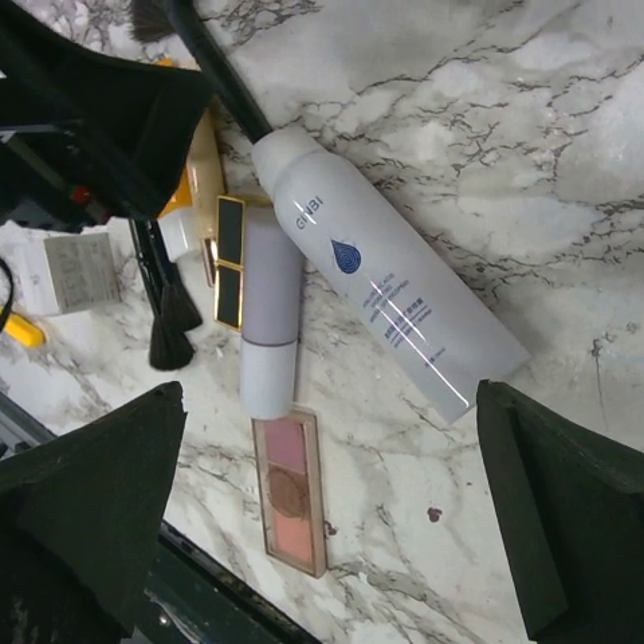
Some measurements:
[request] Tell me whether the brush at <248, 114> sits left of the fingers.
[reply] yep
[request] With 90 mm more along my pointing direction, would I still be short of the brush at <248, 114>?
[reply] yep
